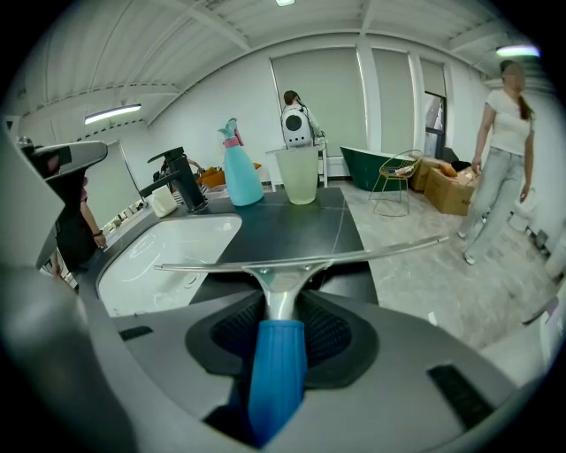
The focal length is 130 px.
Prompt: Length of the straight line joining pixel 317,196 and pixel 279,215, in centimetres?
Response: 9.5

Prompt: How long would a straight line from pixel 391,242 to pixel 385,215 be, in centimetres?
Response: 47.4

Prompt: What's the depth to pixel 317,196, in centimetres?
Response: 26.9

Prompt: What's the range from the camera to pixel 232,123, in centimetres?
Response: 23.0

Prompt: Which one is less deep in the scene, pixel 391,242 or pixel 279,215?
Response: pixel 279,215

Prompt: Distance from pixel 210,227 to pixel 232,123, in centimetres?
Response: 23.3

